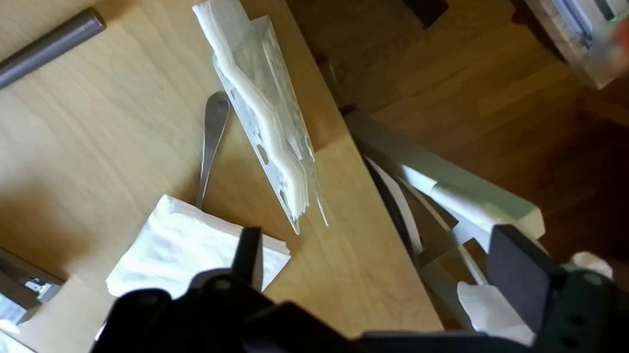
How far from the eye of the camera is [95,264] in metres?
0.511

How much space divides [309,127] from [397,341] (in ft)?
1.259

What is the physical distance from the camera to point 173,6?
0.400 meters

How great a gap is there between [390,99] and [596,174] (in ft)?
2.584

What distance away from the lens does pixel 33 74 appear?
16.17 inches

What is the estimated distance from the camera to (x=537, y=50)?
1255 millimetres

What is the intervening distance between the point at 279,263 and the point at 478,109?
3.320ft

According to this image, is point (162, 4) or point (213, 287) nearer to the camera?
point (213, 287)

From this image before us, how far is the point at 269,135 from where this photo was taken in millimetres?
297

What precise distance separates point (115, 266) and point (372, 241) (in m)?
0.318

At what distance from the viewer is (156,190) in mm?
478

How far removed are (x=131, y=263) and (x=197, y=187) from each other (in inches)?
4.70

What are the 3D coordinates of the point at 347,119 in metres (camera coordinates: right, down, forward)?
(0.055, -0.097, 0.723)

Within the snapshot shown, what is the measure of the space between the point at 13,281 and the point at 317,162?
1.243 feet

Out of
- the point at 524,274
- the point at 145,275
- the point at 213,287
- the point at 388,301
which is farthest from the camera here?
the point at 388,301

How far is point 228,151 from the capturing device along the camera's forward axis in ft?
1.533

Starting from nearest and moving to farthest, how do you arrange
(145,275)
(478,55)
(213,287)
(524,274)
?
(213,287) < (524,274) < (145,275) < (478,55)

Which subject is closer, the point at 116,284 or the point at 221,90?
the point at 221,90

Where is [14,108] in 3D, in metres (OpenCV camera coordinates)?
(-0.306, -0.069, 0.421)

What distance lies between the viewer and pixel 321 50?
118.7 cm

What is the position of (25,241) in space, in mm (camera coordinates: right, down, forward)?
(-343, 77, 486)

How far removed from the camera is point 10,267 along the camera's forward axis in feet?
1.577

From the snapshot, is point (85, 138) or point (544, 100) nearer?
point (85, 138)
